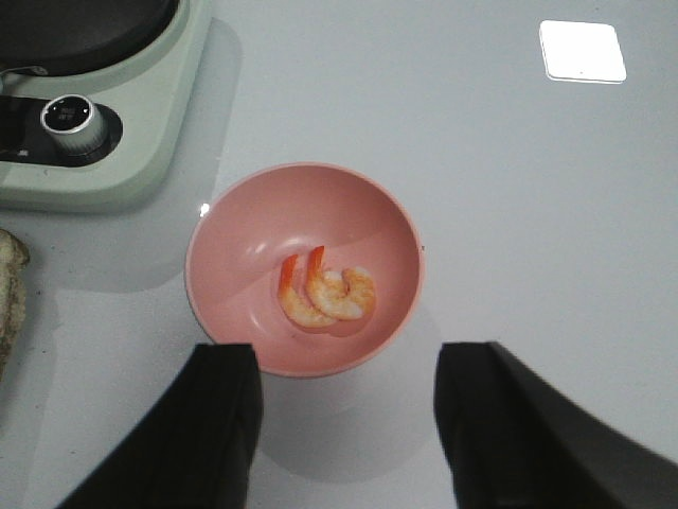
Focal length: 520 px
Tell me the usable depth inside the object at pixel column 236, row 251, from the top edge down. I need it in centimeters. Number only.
5.0
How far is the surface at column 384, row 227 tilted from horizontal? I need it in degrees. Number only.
64
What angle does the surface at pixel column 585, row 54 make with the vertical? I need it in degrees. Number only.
89
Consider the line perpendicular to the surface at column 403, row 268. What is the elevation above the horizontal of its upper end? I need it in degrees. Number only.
25
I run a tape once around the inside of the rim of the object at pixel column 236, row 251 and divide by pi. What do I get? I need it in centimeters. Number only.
12.8
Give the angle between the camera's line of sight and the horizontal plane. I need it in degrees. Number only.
64
